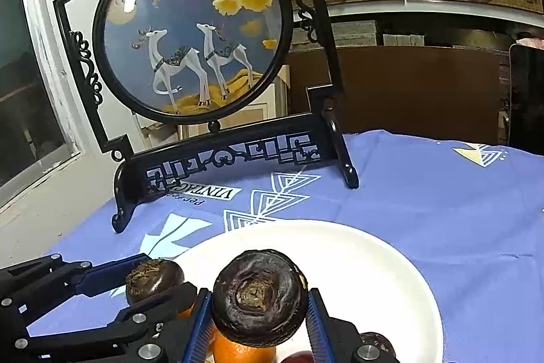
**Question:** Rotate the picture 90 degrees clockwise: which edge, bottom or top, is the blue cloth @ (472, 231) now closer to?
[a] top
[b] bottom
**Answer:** b

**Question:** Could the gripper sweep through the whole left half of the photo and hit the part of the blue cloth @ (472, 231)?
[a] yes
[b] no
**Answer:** b

